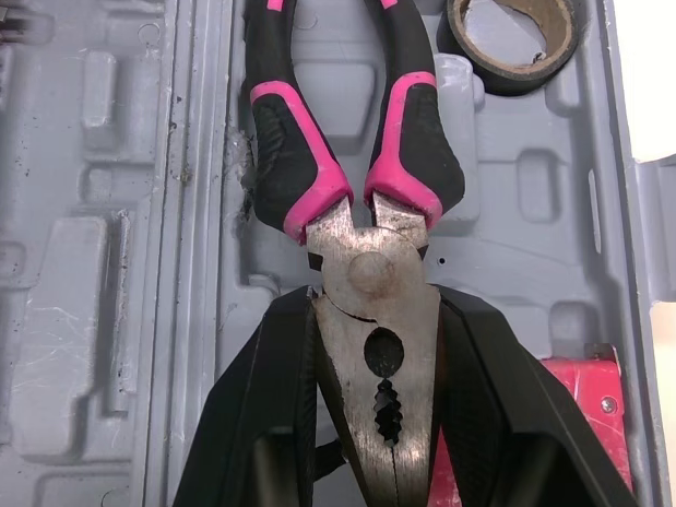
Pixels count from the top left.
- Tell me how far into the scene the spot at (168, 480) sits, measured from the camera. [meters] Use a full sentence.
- Relative to the camera, the spot at (168, 480) sits at a depth of 0.109 m.
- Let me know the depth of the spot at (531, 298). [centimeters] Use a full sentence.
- The spot at (531, 298) has a depth from the camera of 12.7 cm.
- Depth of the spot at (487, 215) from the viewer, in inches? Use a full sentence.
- From the viewpoint of this photo, the spot at (487, 215) is 5.1 in away.
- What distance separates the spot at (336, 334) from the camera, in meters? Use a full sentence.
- From the viewpoint of this photo, the spot at (336, 334) is 0.083 m away.
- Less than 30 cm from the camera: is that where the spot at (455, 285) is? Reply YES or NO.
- YES.
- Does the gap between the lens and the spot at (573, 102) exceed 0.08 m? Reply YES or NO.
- YES.
